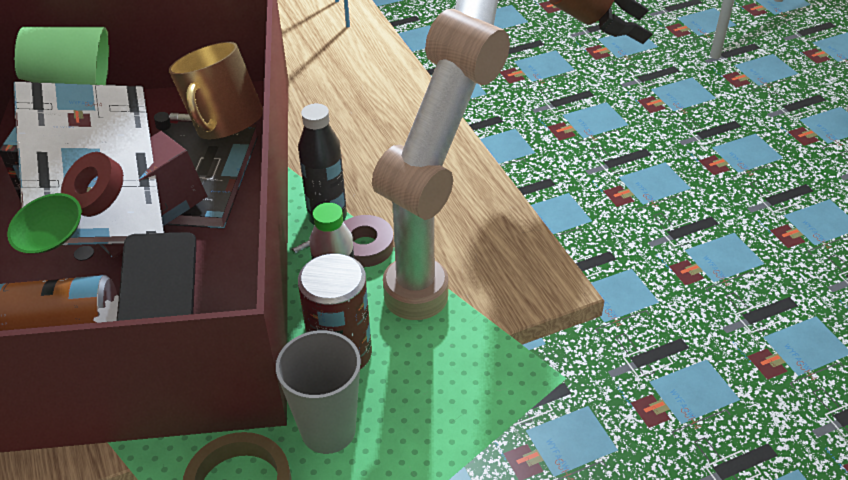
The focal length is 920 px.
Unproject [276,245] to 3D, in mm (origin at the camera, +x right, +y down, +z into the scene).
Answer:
(-153, 6, 957)

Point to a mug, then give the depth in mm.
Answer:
(216, 90), 1137 mm

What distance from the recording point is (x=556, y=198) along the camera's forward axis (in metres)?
2.090

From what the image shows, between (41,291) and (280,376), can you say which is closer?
(280,376)

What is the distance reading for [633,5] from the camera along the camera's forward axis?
47.18 inches

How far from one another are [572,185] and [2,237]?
4.360 feet

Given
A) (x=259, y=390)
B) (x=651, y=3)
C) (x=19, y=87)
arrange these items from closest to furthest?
(x=259, y=390)
(x=19, y=87)
(x=651, y=3)

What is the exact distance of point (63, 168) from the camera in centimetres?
100.3

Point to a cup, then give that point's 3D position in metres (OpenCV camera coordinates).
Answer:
[62, 55], at (-0.439, -0.224, 1.118)

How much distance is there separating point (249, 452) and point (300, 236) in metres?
0.303

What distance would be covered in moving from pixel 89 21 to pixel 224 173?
0.300 m

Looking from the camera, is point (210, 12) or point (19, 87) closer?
point (19, 87)

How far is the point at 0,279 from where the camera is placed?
1.057 metres

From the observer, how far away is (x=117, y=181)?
95.9 cm

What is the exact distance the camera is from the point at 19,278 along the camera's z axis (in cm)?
105.7

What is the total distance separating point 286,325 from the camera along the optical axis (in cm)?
99.5

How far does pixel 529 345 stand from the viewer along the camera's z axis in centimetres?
179.0

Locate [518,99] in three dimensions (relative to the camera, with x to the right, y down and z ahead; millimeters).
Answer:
(242, -360, 2360)

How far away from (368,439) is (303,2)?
0.838 m
